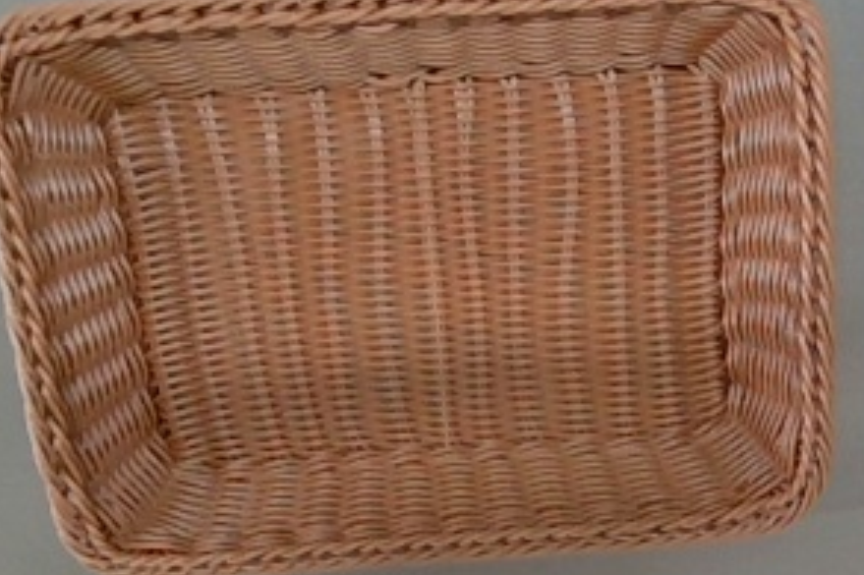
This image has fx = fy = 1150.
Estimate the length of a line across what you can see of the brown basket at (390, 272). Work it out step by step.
Physical size ~ 33.6 cm
Edge pixels: (5, 296), (827, 250)
Apparent size = sqrt((827 - 5)**2 + (296 - 250)**2) = 823 px
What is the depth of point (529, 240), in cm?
53.4
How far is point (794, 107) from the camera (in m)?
0.464
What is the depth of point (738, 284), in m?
0.533
